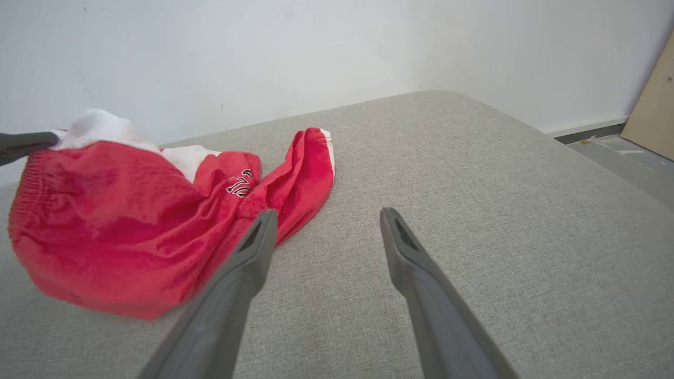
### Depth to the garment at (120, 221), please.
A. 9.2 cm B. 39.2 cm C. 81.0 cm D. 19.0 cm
D.

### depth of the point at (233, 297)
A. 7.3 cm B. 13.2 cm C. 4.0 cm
A.

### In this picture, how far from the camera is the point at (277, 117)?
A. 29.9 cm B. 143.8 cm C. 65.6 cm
C.

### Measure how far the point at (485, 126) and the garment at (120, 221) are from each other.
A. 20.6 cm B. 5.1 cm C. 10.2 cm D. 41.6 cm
D.

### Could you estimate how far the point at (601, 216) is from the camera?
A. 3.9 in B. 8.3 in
B.

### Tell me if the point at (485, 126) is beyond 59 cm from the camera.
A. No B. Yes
A.

